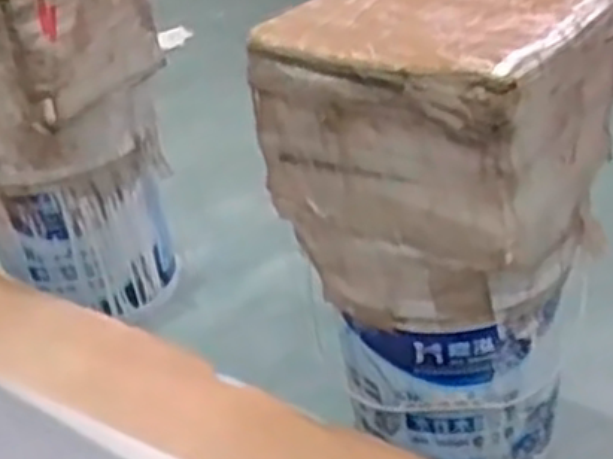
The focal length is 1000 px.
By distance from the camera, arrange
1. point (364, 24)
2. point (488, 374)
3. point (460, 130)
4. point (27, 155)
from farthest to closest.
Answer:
point (27, 155) > point (488, 374) > point (364, 24) > point (460, 130)

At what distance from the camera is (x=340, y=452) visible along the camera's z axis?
3.657 ft

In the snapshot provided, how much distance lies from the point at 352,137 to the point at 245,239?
3.069 feet

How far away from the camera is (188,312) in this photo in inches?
70.71

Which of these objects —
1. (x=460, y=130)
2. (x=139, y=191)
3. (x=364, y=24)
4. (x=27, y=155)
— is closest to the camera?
(x=460, y=130)

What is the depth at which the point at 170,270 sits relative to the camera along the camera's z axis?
1821 mm

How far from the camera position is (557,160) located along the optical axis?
1.05 metres

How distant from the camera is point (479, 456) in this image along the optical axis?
1.25 meters

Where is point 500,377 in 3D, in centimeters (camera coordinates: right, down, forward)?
(23.3, 17.8, 118.6)

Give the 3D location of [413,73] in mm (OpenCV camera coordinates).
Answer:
(100, -144, 938)

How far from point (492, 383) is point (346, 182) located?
1.028ft

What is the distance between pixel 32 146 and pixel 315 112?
620 millimetres

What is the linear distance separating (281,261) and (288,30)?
83.5 centimetres

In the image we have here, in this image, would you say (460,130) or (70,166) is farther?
(70,166)

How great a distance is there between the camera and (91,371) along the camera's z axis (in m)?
1.35

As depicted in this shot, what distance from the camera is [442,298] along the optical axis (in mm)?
1082

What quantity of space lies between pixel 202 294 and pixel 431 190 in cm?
88.7

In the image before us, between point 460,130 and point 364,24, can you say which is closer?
point 460,130

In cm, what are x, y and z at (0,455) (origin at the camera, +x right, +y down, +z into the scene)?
(-35.8, 26.6, 119.2)

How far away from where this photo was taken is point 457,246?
40.65 inches

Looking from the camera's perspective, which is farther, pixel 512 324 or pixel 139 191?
pixel 139 191

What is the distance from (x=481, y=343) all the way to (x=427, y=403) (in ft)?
0.39

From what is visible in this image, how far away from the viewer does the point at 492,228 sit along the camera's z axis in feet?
3.28
